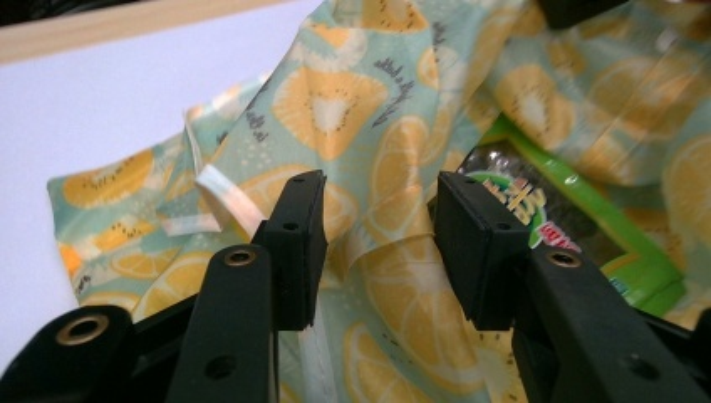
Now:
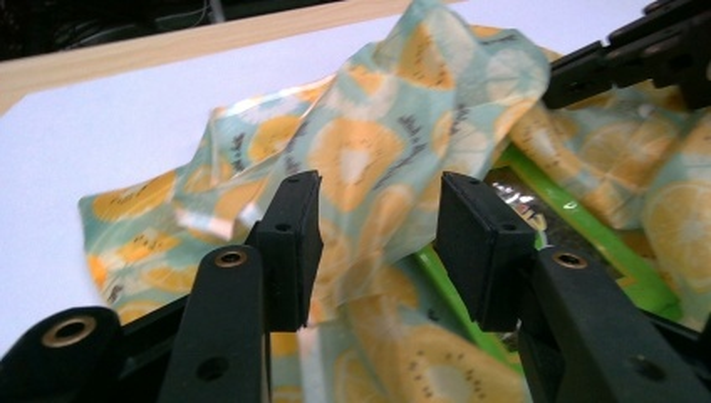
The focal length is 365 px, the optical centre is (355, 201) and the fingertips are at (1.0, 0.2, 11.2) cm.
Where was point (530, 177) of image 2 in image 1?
[529, 150]
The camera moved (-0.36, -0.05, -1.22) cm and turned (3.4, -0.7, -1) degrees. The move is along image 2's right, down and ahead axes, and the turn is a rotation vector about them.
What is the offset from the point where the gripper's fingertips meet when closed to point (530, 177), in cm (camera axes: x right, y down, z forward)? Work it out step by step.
Same point in image 1: (529, 150)
Lens distortion: small
With the camera's turn undone = (529, 150) rotated by (-3.4, 0.7, 1) degrees = (534, 175)
Disparity in x = 534 − 530 = 4 px, too small to triangulate
Depth by eye ≈ 22.3 cm
Right of the camera = (x − centre x) × depth ÷ focal length = (530 − 355) × 22.3 ÷ 365 = 10.7 cm
Down from the camera = (y − centre y) × depth ÷ focal length = (177 − 201) × 22.3 ÷ 365 = -1.5 cm
From the fingertips = (right, down, depth) − fingertips = (10.7, -1.5, 22.3) − (1.0, 0.2, 11.2) = (9.7, -1.7, 11.1) cm
Between the fingers? no
